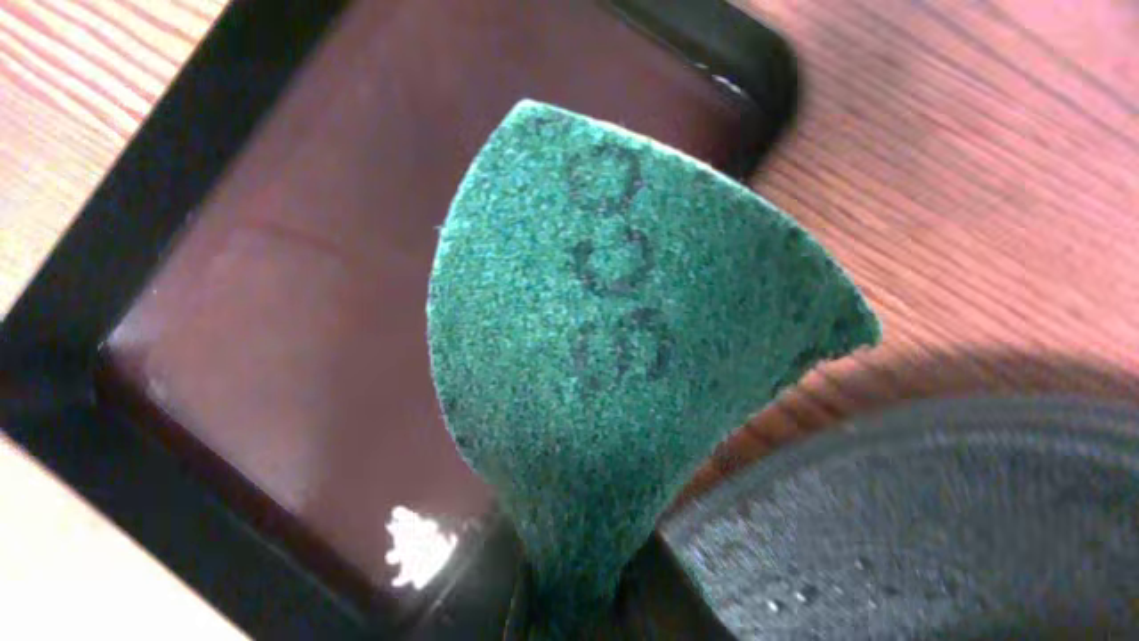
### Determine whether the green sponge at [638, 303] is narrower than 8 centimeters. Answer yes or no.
yes

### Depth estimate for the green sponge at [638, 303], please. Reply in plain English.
The distance from the camera to the green sponge at [638, 303] comes out to 6.7 centimeters.

